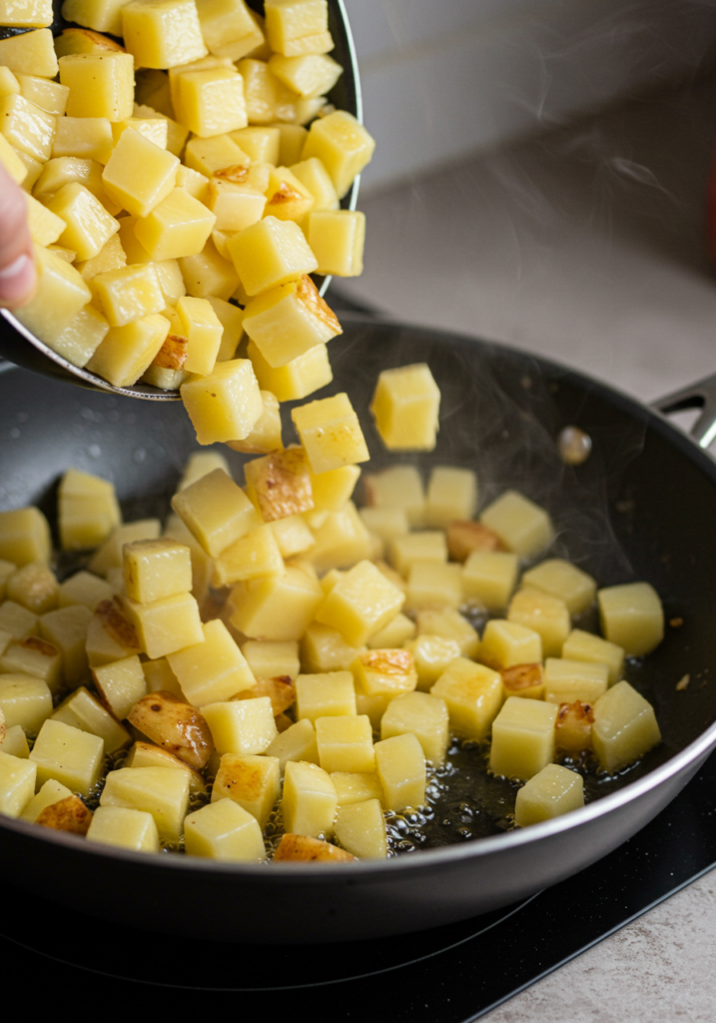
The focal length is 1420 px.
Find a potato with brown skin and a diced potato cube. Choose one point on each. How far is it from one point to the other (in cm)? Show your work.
Potato with brown skin: at (174, 726), depth: about 41.9 cm
Diced potato cube: at (52, 296), depth: about 36.9 cm
Gap in the image plane: about 12.2 cm
Depth gap = 41.9 - 36.9 = 5.0 cm
Distance = sqrt(gap in the image plane^2 + depth gap^2) = sqrt(12.2^2 + 5.0^2) = 13.2 cm
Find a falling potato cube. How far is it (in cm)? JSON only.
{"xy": [407, 409], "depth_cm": 47.2}
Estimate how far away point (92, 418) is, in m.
0.538
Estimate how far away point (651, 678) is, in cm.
47.1
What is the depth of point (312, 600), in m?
0.462
